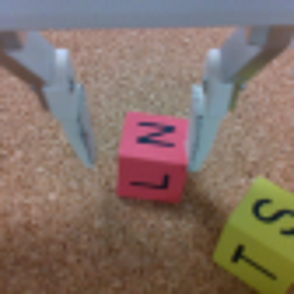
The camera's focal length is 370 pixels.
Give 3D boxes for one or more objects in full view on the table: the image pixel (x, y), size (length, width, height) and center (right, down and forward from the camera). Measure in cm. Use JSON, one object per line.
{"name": "red letter cube", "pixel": [152, 148], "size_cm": [3.4, 3.1, 3.7], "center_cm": [0.4, 0.7, 19.8]}

